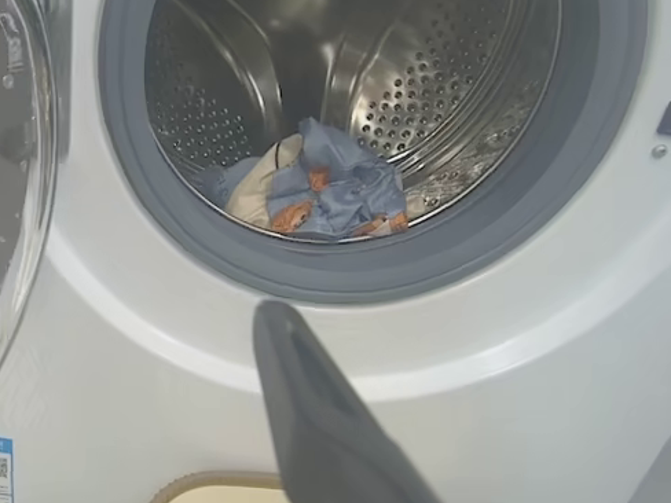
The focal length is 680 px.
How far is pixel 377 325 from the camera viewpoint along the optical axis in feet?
1.705

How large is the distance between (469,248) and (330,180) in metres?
0.130

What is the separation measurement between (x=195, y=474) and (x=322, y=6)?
1.510 ft

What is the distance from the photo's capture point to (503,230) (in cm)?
48.9

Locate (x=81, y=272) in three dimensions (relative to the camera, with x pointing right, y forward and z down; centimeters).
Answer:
(-17.5, 44.9, 1.8)

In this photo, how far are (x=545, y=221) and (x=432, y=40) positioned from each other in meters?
0.262

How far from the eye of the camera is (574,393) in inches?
21.50

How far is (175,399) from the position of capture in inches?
19.94

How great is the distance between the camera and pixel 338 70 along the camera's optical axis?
0.713 m

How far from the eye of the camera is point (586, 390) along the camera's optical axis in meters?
0.547

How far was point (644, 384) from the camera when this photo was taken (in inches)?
21.57

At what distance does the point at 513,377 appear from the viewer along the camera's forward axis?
53.4 cm

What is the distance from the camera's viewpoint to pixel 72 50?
36.9 centimetres

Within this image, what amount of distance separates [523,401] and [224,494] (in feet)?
0.760

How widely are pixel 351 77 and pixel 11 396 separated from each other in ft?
1.505

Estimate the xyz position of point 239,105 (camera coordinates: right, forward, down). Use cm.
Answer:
(-9.8, 70.6, -15.4)

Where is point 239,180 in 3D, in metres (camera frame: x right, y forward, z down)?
(-0.081, 0.588, -0.061)
